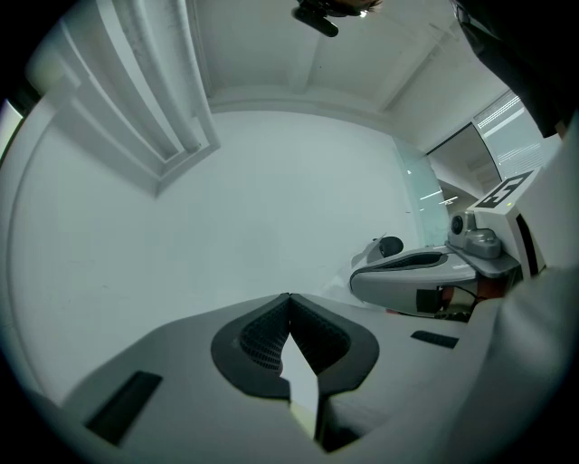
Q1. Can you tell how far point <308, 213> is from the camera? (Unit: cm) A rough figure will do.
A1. That's 102 cm.

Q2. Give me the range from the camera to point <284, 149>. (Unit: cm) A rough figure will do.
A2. The camera is 112 cm from point <284, 149>.

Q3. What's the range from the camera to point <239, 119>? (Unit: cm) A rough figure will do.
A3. 113 cm or so.

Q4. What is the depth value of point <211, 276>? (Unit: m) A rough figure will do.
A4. Depth: 0.81 m.

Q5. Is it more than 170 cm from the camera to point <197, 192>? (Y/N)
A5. N

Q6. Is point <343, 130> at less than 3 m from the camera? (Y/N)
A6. Y

